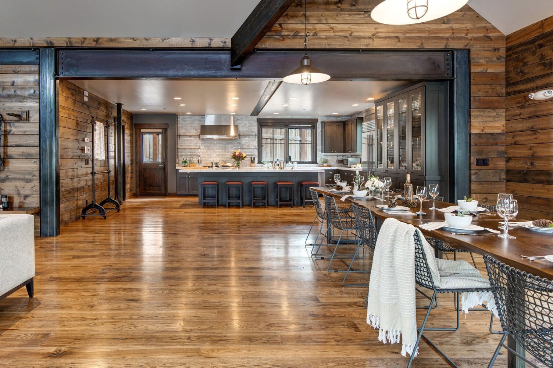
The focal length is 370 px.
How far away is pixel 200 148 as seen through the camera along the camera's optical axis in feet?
38.7

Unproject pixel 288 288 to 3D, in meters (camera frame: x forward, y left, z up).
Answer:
(3.24, -0.10, -0.93)

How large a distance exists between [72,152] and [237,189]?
12.2 feet

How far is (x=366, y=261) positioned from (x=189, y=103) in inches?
266

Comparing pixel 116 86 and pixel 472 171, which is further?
pixel 116 86

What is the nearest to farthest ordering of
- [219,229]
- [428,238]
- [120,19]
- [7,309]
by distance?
[7,309]
[428,238]
[120,19]
[219,229]

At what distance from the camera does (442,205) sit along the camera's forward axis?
3.36m

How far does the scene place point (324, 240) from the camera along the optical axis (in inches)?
203

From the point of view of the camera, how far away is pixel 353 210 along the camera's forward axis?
332 centimetres

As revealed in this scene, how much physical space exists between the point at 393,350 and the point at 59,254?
13.2 ft

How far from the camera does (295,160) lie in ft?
40.0

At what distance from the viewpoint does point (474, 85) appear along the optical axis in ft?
17.5

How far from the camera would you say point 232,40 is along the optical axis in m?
5.25

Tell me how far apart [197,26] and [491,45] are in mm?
4258

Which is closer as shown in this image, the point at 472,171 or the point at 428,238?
the point at 428,238

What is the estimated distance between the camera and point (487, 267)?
1514 mm

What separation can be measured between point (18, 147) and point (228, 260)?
3815 mm

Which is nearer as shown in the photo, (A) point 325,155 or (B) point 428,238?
(B) point 428,238

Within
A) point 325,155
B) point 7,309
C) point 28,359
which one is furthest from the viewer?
point 325,155

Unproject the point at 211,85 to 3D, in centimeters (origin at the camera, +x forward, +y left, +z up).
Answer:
(711, 127, 192)

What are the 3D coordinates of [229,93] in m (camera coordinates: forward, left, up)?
(7.85, 1.00, 1.95)

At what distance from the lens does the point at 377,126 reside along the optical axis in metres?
7.61

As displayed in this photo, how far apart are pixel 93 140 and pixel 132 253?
3911 millimetres
